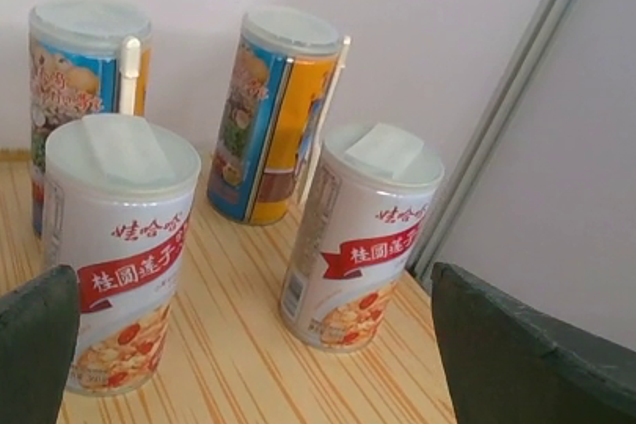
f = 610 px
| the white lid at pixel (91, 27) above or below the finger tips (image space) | above |
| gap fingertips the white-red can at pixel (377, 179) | 168 mm |
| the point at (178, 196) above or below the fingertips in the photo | above |
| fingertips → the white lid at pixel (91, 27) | 220 mm |
